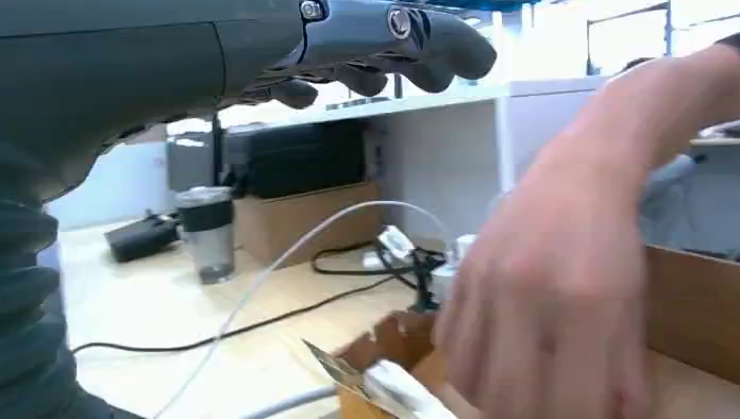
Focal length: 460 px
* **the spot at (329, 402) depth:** 0.366 meters
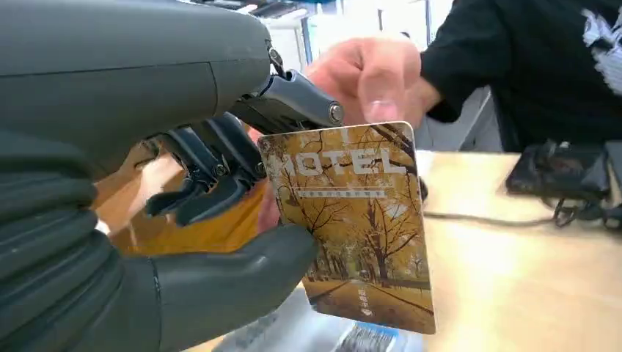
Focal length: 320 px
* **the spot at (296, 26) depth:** 0.547 meters
